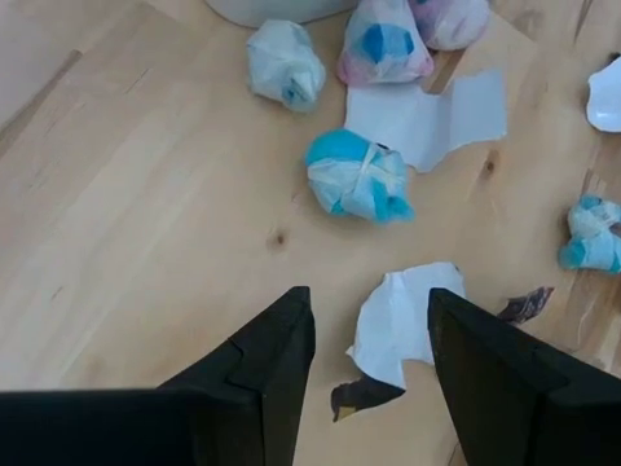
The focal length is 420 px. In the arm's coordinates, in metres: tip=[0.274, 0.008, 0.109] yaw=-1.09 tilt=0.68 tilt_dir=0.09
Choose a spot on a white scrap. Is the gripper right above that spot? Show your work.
White scrap: pixel (403, 322)
Spot straight below the gripper: (288, 333)
Offset right in the picture ≈ 0.059 m
Offset up in the picture ≈ 0.005 m
Picture right, in the arm's axes = (cos(yaw), sin(yaw)) = (cos(-1.09), sin(-1.09)) = (0.462, -0.887)
Picture up, in the arm's axes = (-sin(yaw), cos(yaw)) = (0.887, 0.462)
Move = offset right × picture right + offset up × picture up = 0.059 × (0.462, -0.887) + 0.005 × (0.887, 0.462) = (0.032, -0.050) m
New position = tip + move = (0.274, 0.008) + (0.032, -0.050) = (0.306, -0.042) m
Length of the move = √(0.032² + (-0.050)²) = 0.059 m
Lined up (within 0.02 m)? 0.059 ≥ 0.02, so no
